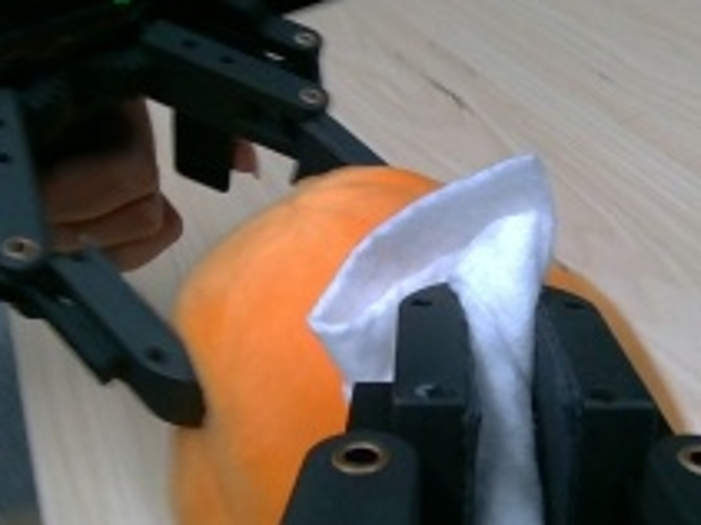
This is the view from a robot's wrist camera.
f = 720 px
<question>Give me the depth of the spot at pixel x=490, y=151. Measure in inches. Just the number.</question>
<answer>15.0</answer>
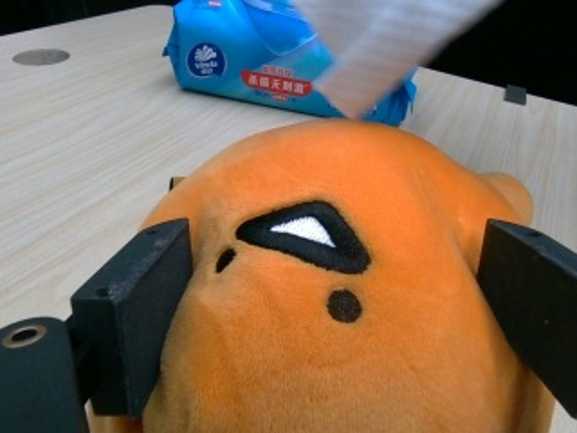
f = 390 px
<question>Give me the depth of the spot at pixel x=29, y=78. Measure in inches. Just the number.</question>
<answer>13.9</answer>
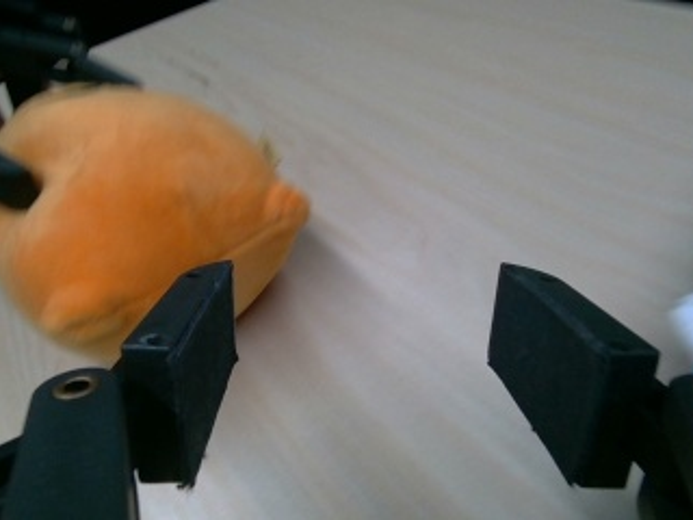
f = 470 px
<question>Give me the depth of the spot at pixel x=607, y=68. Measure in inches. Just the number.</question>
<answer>13.8</answer>
